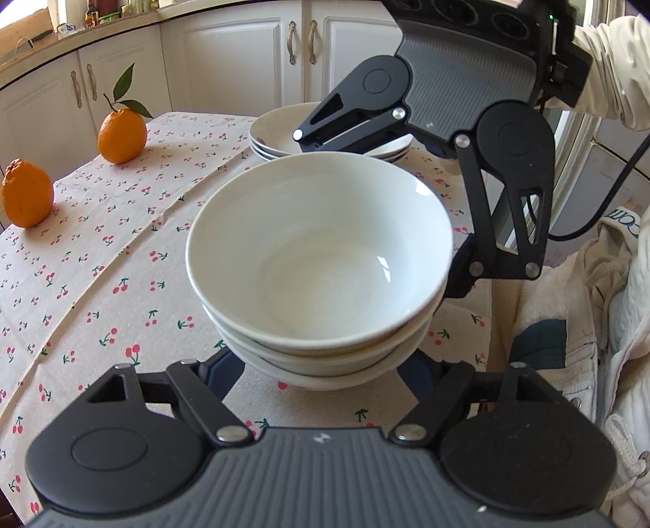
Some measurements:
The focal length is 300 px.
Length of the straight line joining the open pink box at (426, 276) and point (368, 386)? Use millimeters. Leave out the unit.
Open pink box not found
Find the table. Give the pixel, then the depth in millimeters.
(122, 251), 224 mm
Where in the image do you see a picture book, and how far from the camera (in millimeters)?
Can't see any picture book
